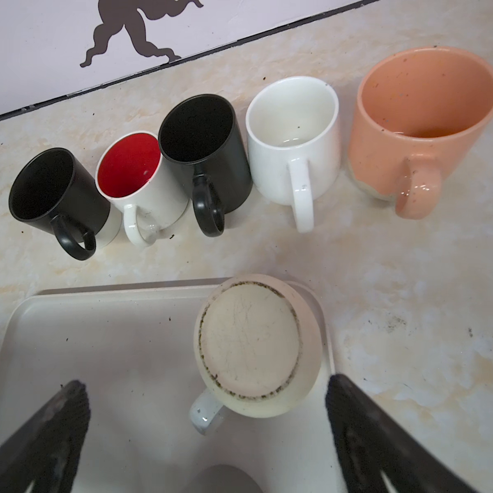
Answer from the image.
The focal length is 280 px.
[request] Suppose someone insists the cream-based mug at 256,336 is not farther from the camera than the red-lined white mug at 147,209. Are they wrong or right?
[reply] right
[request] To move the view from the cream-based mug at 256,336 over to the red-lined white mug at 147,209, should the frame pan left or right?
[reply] left
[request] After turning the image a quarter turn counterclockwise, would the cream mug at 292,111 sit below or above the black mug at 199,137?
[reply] above
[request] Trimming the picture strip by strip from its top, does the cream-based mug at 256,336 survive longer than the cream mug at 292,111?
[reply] yes
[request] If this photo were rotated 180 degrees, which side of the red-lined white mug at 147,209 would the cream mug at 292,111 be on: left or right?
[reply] left
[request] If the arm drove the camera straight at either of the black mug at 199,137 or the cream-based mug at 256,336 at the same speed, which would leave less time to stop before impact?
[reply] the cream-based mug
